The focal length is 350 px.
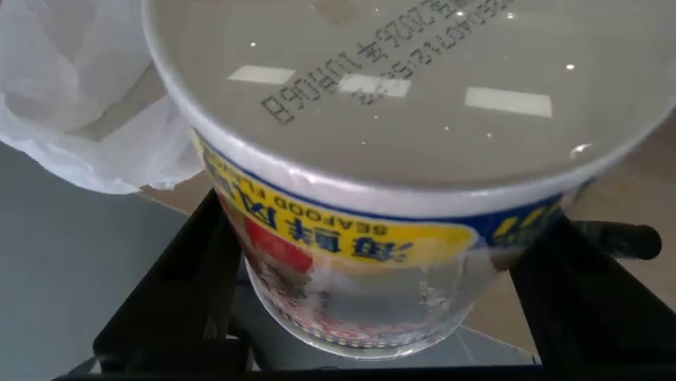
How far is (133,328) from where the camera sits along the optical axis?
0.222ft

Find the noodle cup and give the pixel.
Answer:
[370, 159]

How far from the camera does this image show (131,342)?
6.5 centimetres

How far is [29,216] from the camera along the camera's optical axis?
3.317 ft

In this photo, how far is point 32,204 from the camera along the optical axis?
1.015 metres

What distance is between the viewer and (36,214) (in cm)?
101.3

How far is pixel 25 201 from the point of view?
101.5cm

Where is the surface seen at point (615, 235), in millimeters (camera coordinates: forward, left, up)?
(331, -270, -44)

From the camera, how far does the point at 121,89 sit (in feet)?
1.397

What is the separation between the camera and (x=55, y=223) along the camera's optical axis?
1014mm
